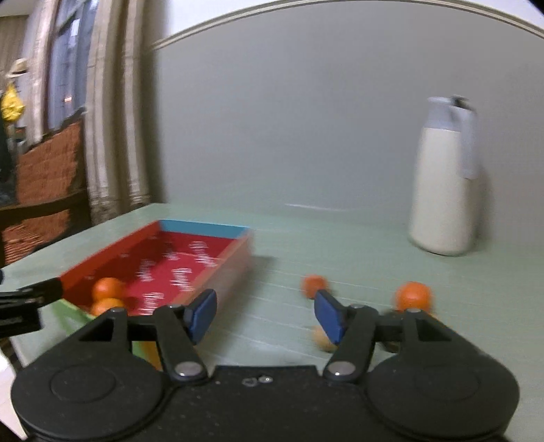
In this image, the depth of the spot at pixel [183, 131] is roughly 28 inches.
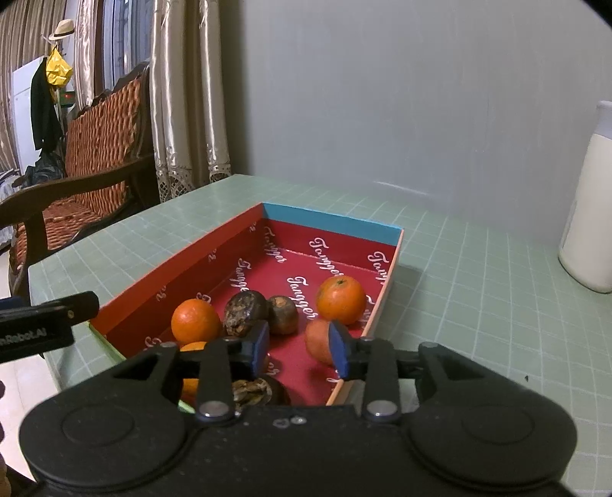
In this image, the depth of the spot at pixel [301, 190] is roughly 22 inches.
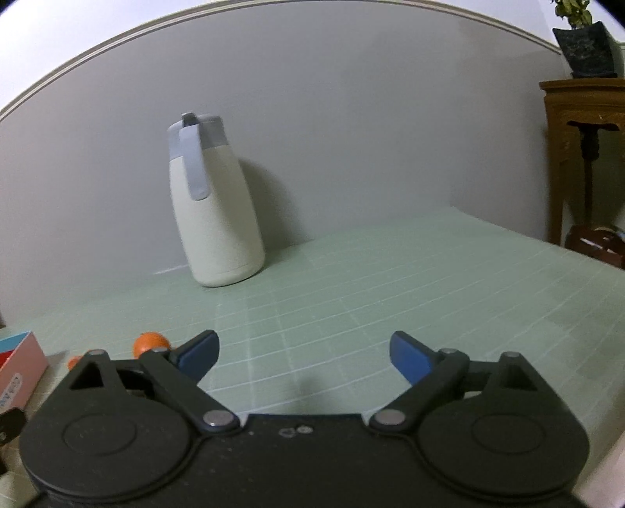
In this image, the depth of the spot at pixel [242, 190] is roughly 17 inches.
